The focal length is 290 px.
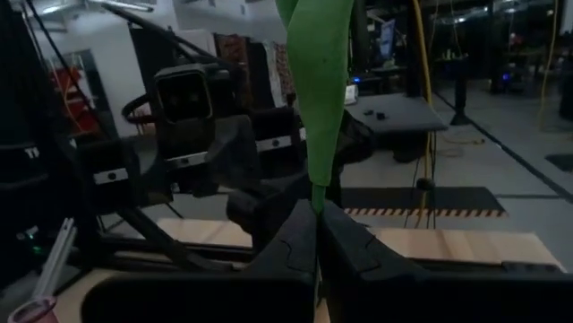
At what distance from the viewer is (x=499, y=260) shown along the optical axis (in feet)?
1.37

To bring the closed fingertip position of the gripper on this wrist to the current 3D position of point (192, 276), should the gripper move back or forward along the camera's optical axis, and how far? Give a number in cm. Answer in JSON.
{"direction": "back", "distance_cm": 7.3}

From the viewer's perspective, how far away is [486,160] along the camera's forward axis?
2.83m

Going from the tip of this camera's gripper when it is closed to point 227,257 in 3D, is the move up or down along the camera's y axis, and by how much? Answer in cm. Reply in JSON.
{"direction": "down", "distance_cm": 14.4}

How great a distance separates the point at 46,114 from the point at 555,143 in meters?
4.03

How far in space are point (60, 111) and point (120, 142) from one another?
355 mm

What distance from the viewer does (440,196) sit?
2312 millimetres

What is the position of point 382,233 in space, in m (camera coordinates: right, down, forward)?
(0.169, 0.128, 0.525)

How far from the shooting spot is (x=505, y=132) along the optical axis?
138.41 inches

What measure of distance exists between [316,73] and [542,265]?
470 millimetres

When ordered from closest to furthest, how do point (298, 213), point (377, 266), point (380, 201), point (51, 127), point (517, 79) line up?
point (377, 266) < point (298, 213) < point (51, 127) < point (380, 201) < point (517, 79)

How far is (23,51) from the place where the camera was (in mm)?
435

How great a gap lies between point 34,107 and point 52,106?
24 millimetres

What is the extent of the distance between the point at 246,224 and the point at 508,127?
14.207 ft

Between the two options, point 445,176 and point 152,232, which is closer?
point 152,232

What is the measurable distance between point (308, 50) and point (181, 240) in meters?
0.58

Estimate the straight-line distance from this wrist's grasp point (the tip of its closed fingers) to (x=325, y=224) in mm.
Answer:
24

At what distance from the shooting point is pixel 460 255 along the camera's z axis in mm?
441

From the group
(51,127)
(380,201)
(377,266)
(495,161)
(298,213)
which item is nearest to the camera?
(377,266)

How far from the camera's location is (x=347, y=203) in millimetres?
2344

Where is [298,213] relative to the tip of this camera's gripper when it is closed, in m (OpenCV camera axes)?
(-0.008, -0.002, -0.017)

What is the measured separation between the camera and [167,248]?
47.1cm

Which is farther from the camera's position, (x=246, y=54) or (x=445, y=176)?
(x=246, y=54)

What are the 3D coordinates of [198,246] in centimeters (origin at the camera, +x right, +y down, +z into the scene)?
(-17.2, 15.7, 54.7)

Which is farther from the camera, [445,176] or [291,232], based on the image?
[445,176]

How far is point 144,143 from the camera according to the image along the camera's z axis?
230 millimetres

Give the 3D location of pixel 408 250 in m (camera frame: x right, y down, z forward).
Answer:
(0.193, 0.142, 0.468)
